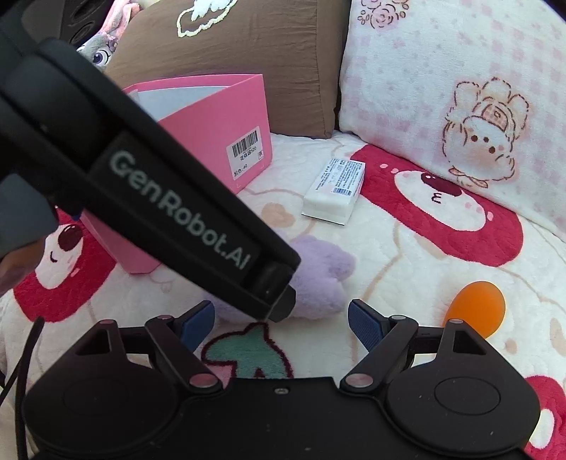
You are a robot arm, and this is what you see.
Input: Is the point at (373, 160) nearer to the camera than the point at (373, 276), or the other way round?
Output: Looks like the point at (373, 276).
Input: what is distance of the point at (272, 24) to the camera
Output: That's 25.2 centimeters.
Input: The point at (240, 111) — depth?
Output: The depth is 22.0 centimeters.
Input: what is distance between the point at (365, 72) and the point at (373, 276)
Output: approx 24.1 centimeters
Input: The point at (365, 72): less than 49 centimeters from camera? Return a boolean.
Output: True
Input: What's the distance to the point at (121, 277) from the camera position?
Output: 20.6 centimeters or so.
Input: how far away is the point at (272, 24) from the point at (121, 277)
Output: My estimate is 34.5 centimeters.
